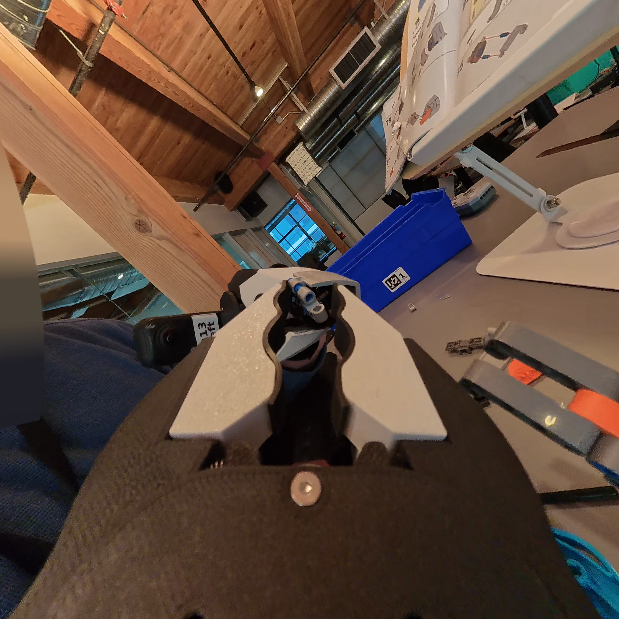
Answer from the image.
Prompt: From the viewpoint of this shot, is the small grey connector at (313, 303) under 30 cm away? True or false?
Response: true

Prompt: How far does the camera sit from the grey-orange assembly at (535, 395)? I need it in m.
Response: 0.073 m

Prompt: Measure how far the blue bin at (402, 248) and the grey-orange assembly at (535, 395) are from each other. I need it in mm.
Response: 393 mm

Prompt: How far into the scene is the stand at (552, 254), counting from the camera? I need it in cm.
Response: 26.9 cm

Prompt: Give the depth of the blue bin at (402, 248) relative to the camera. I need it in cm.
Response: 43.4 cm

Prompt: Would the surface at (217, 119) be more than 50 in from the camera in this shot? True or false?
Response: true

